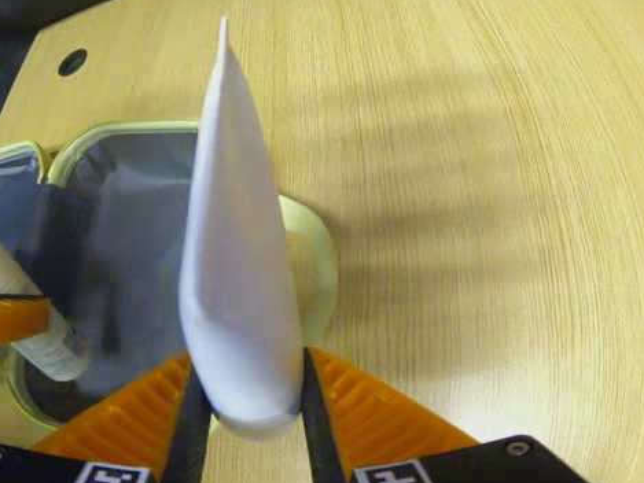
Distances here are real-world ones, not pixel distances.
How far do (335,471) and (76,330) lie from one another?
341mm

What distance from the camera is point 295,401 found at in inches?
4.86

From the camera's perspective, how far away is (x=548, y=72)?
1.182ft

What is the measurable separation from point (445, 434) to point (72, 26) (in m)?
0.77

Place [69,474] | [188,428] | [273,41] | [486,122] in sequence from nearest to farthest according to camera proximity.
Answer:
[69,474]
[188,428]
[486,122]
[273,41]

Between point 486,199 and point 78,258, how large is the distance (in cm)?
36.1

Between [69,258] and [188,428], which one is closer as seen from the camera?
[188,428]

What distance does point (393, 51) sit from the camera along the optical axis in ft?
1.32

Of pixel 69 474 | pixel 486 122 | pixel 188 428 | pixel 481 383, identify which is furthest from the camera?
pixel 486 122

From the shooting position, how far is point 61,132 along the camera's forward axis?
1.571ft

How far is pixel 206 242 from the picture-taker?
0.10m

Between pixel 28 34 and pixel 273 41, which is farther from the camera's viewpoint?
pixel 28 34

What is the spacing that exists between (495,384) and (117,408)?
275 millimetres

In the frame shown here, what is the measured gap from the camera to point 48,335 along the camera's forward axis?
23.2cm

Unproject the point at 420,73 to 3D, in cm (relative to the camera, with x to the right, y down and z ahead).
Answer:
(10.1, -17.8, 38.8)

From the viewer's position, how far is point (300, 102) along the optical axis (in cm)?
40.9

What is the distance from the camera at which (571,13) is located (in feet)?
1.21

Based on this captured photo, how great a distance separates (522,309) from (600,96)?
0.24 meters

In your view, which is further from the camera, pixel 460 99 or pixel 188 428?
pixel 460 99

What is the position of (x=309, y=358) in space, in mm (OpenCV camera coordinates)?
(-3, 44, 140)

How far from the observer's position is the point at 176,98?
0.45 meters

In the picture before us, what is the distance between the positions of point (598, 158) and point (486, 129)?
11.1cm

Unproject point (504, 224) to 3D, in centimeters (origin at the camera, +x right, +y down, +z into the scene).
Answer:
(14.7, -1.0, 33.3)
